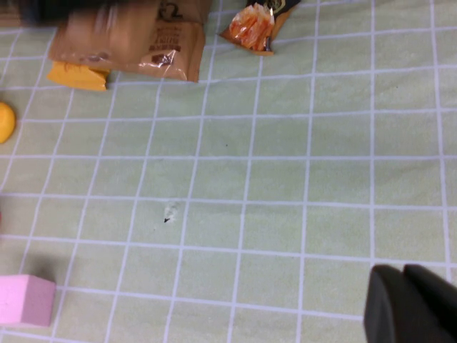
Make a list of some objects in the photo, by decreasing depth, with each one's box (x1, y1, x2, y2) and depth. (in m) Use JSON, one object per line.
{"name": "orange packet", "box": [47, 61, 110, 91], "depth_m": 0.427}
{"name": "brown plastic food package", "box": [62, 0, 159, 63], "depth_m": 0.409}
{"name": "brown plastic food package", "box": [49, 21, 205, 82], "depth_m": 0.403}
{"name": "brown plastic food package", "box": [220, 0, 301, 56], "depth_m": 0.393}
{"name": "pink block", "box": [0, 275, 56, 327], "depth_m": 0.327}

